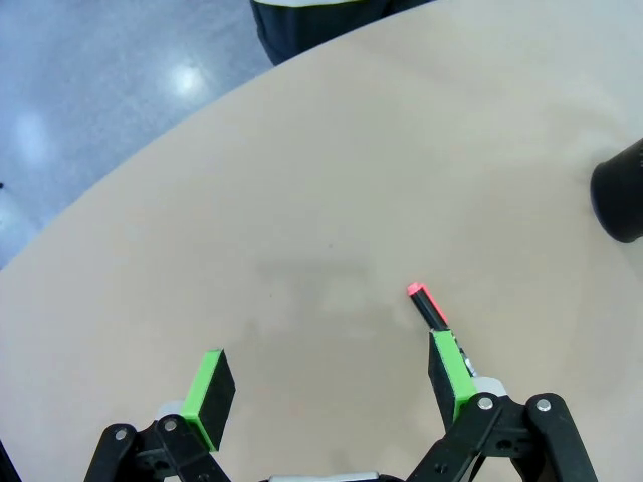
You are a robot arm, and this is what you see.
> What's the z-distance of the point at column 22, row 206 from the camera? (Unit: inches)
The point at column 22, row 206 sits about 53.1in away.
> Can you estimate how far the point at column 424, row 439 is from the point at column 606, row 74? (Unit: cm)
Roughly 42.8cm in a straight line.
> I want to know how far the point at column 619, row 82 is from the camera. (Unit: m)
Roughly 0.292m from the viewpoint.
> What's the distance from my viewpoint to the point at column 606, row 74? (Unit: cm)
Roughly 29.4cm.
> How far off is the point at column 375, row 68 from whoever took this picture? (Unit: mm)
Its depth is about 297mm.
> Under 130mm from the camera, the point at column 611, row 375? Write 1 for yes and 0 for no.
0
